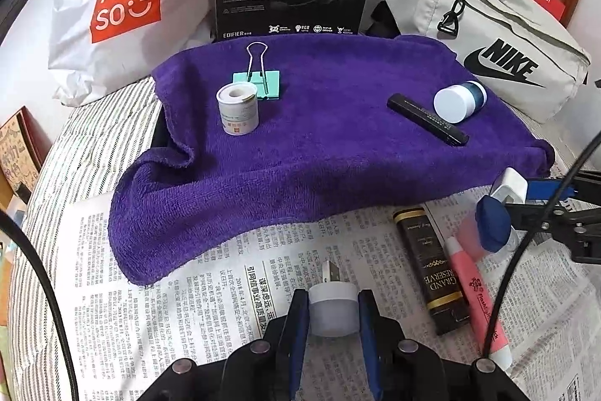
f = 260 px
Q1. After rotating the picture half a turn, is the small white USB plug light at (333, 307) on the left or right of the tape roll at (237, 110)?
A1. left

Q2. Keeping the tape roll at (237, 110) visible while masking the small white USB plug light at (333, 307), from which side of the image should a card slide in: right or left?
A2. right

